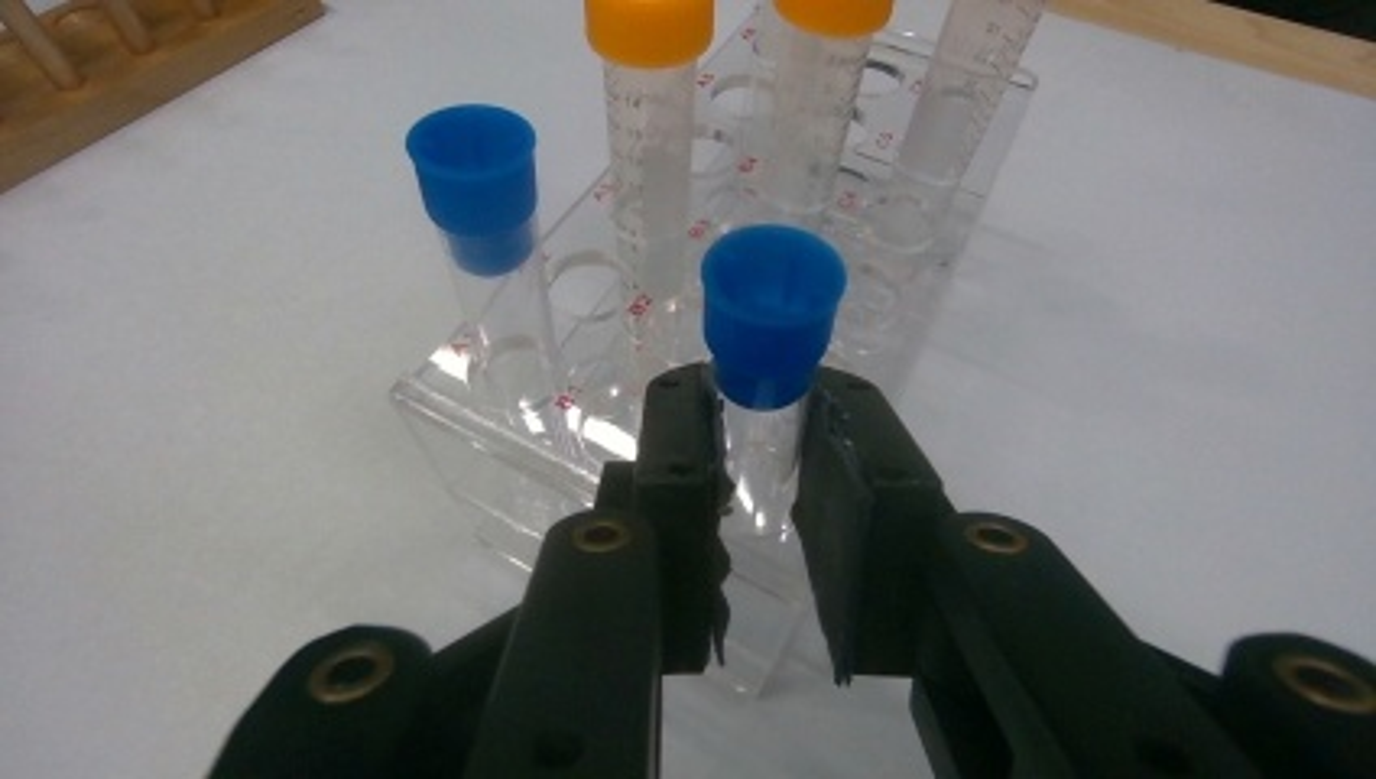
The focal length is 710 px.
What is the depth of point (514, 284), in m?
0.106
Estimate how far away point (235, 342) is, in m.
0.217
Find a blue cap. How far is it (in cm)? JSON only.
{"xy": [770, 267], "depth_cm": 6.8}
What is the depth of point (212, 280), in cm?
23.0
